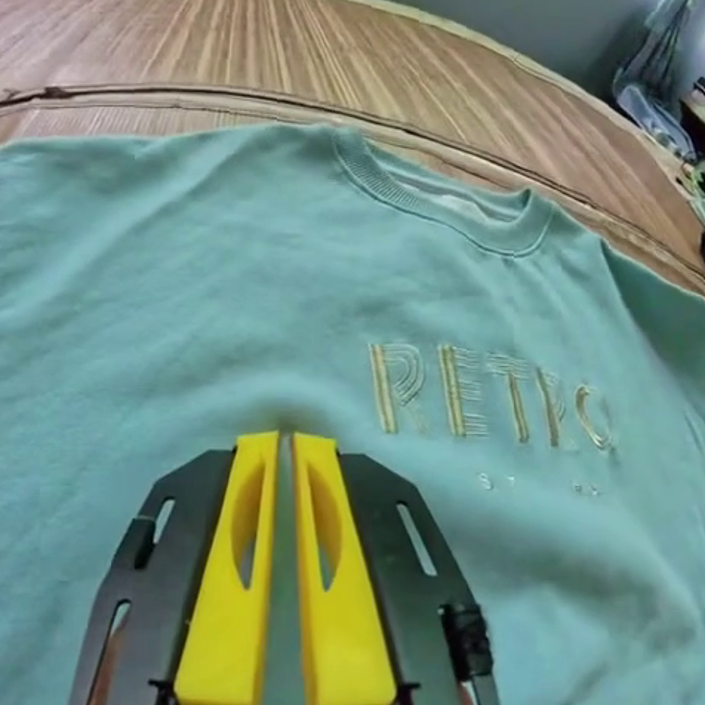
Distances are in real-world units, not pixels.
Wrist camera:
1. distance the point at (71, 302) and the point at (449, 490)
My estimate is 7.5 inches.
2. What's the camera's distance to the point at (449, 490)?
The depth is 7.0 inches.
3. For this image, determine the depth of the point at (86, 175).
Around 8.1 inches.
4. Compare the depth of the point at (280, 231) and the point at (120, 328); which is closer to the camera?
The point at (120, 328) is closer.
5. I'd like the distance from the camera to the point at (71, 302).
Roughly 6.4 inches from the viewpoint.
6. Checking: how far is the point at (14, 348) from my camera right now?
It's about 5.6 inches away.
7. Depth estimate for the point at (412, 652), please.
Maybe 2.4 inches.
